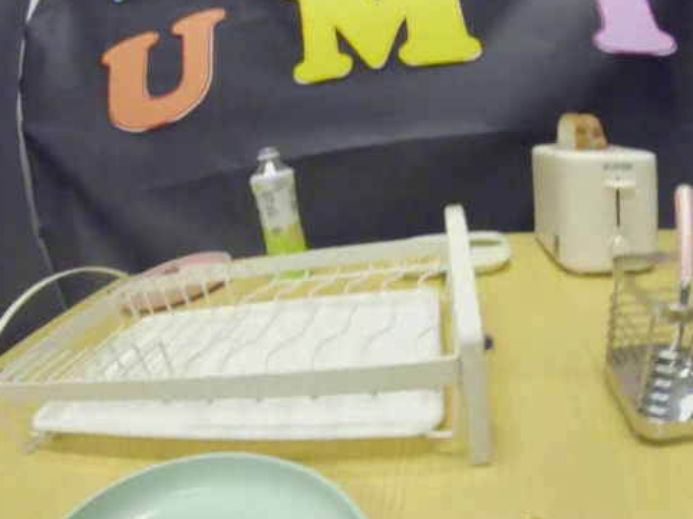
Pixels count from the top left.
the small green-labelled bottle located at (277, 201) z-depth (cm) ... 61.0
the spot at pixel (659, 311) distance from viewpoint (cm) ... 18.9
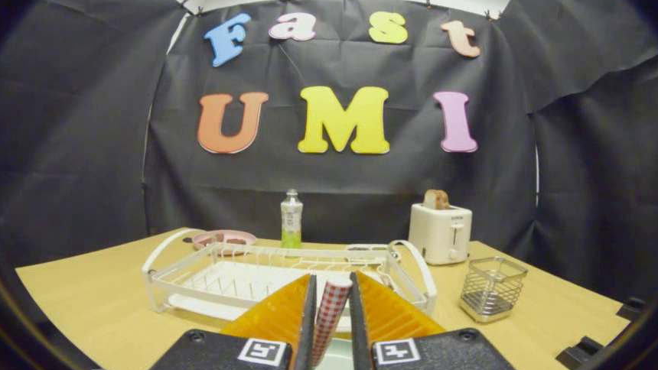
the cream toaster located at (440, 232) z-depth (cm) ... 55.2
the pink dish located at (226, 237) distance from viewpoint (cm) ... 71.9
